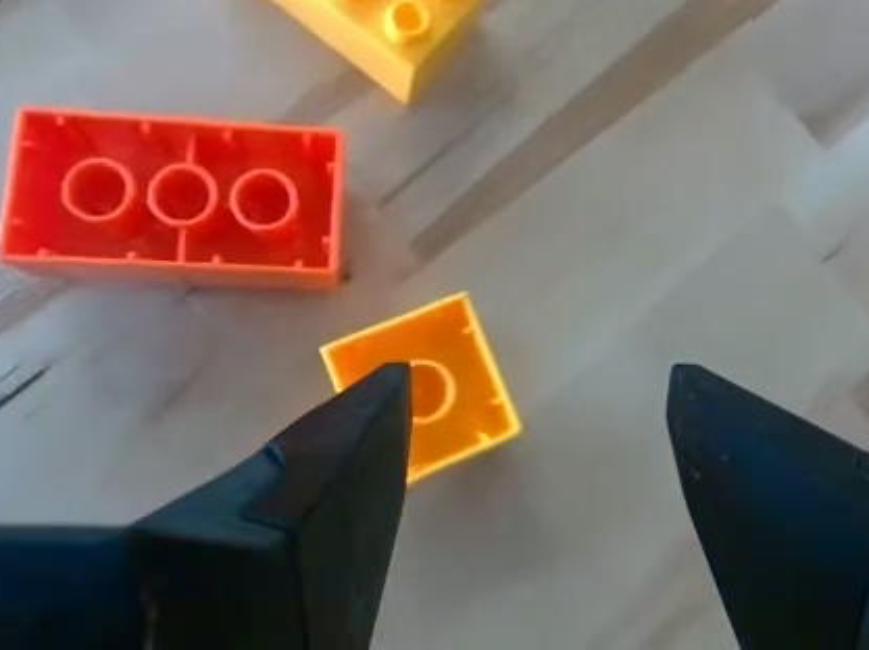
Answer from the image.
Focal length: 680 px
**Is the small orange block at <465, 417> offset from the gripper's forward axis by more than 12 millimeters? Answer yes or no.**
Yes

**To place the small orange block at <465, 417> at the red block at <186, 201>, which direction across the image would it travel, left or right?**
left

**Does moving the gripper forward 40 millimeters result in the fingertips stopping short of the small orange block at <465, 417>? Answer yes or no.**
No

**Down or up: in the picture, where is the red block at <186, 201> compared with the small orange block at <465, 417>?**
up

